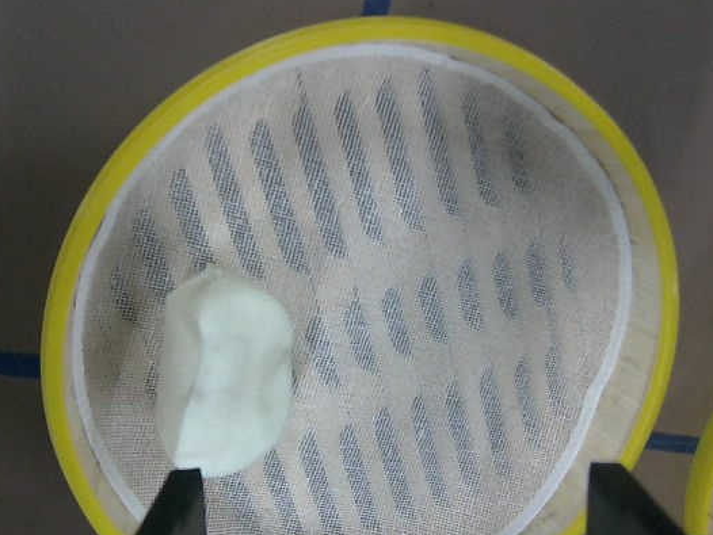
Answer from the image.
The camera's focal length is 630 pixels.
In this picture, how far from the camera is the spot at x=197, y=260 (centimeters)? 22.1 cm from the camera.
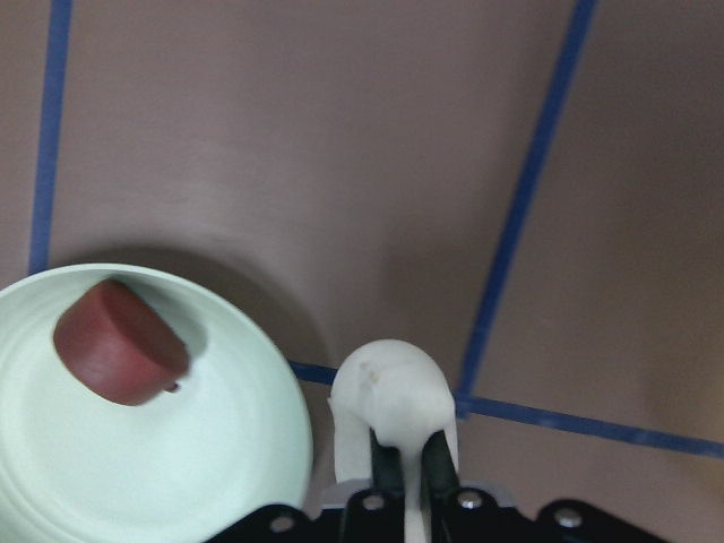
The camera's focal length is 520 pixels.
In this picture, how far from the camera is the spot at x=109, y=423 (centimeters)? 29.2 cm from the camera.
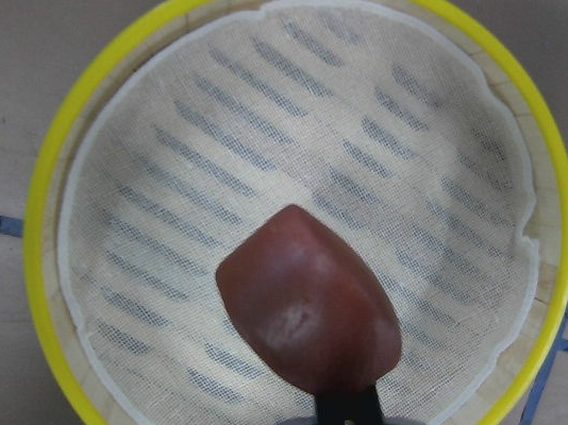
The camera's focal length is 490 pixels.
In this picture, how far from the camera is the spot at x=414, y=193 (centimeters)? 23.0 cm from the camera.
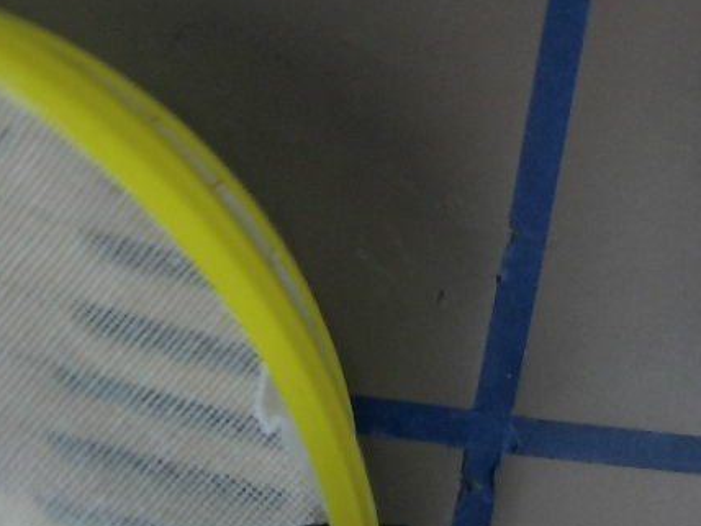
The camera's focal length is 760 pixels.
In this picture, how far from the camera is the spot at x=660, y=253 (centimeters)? 18.8 cm from the camera.
